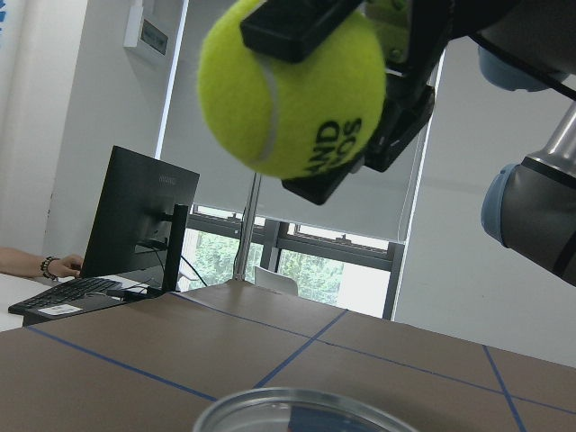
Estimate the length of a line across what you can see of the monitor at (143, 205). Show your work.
Real size ≈ 31.2 cm
Edge pixels: (130, 271), (153, 158)
Size in the image = √((153 - 130)² + (271 - 158)²) = 115 px
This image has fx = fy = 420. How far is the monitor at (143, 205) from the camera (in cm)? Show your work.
Depth = focal length · real size / size in the image = 420 · 31.2 / 115 = 113.9 cm
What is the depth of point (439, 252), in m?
2.29
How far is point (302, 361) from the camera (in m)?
0.78
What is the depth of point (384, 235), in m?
2.44
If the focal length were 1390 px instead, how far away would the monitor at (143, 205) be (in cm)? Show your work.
Depth = focal length · real size / size in the image = 1390 · 31.2 / 115 = 377.1 cm
